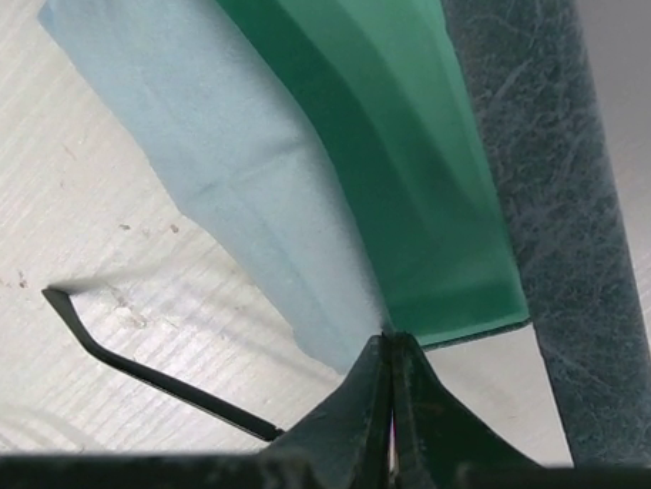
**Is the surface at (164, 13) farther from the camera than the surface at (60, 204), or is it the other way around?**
The surface at (60, 204)

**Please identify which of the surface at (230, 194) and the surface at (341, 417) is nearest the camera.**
The surface at (341, 417)

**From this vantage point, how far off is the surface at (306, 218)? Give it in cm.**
Approximately 16.0 centimeters

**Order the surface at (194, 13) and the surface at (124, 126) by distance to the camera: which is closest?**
The surface at (194, 13)

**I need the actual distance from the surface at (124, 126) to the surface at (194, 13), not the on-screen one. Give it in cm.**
Approximately 4.2 centimeters

